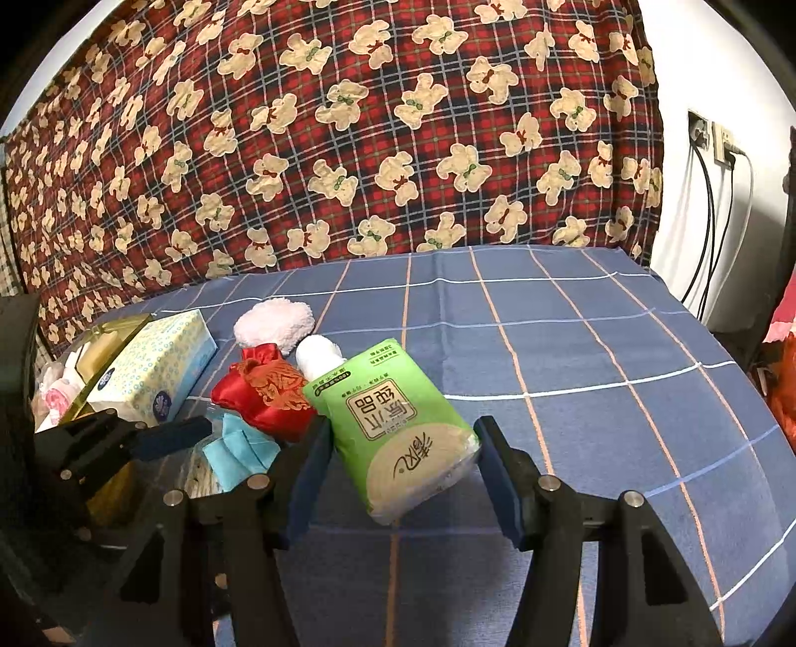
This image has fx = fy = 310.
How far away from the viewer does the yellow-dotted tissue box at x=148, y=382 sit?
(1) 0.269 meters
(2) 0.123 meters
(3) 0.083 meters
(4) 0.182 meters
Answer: 4
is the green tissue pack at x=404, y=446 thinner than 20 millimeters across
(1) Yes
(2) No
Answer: 2
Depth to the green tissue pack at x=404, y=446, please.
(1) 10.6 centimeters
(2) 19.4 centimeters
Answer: 1
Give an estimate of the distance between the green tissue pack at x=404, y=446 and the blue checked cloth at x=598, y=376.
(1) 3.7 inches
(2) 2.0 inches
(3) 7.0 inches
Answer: 3
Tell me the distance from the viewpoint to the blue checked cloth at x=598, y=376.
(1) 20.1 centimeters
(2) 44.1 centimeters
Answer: 1
